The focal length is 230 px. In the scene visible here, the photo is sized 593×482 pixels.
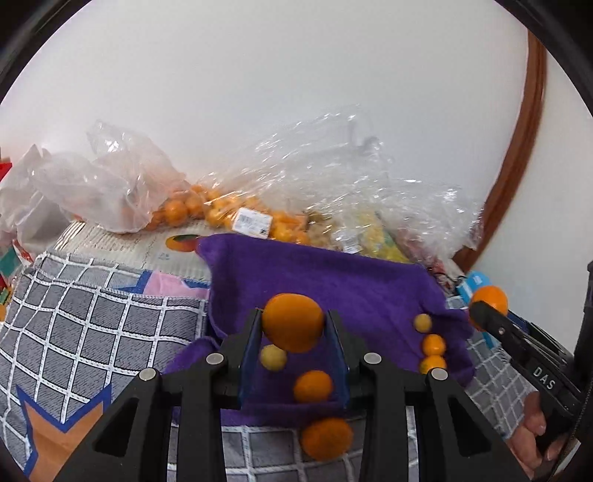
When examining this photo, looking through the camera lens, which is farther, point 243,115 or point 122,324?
point 243,115

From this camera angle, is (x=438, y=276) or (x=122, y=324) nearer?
(x=122, y=324)

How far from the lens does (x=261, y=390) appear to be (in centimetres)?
17.3

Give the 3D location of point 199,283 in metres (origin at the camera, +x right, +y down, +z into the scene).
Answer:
(-0.107, 0.030, 0.249)

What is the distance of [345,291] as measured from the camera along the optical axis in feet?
1.007

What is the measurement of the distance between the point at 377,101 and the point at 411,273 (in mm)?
311

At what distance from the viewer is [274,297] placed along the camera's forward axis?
4.66 inches

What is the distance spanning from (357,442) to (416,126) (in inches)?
20.07

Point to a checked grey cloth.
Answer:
(93, 319)

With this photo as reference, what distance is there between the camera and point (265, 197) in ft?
1.113

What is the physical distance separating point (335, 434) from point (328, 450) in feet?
0.049

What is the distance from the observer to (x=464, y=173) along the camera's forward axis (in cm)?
42.5

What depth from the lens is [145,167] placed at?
0.202 m

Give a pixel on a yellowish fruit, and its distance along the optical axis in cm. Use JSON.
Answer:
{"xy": [274, 356], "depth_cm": 18.4}

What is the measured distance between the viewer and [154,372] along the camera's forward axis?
0.211 ft

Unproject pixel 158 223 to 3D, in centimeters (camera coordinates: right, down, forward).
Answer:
(-19.7, -5.0, 29.1)

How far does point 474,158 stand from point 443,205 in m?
0.312

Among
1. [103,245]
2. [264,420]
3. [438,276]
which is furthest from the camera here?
[438,276]

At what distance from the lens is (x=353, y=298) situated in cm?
30.0

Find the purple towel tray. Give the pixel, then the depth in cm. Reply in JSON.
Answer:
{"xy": [334, 269], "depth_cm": 31.8}
